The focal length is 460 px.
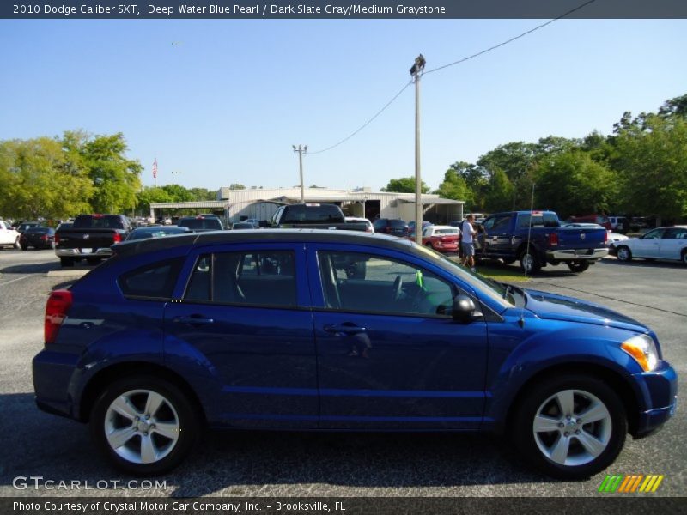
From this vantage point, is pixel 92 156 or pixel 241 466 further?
pixel 92 156

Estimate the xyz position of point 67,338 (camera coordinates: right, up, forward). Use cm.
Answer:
(-192, -56, 321)

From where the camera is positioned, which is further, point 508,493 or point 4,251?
point 4,251

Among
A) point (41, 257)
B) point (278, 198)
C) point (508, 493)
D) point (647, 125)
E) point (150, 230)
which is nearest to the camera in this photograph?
point (508, 493)

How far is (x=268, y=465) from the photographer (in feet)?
10.9

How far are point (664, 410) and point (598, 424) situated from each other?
46cm

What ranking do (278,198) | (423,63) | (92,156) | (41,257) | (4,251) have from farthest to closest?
(278,198)
(92,156)
(4,251)
(41,257)
(423,63)

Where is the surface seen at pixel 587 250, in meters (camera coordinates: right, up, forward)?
(7.66, 0.23, 14.48)

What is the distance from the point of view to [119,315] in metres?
3.20

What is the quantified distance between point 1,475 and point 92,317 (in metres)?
1.27

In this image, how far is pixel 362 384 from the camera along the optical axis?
3.13m

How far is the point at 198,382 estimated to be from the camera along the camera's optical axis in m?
3.14

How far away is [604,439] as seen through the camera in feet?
10.3

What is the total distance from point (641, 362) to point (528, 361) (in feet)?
2.63

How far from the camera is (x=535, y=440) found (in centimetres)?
314

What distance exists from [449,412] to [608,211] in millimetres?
53118

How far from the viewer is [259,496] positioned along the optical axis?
2965 mm

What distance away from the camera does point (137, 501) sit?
293cm

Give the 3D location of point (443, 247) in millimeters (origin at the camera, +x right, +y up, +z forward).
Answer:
(4986, 492, 23016)

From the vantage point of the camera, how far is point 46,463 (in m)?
3.38

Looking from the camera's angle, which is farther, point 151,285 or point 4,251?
point 4,251

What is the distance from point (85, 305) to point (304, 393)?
5.43 feet

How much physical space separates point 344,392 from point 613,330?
1926mm
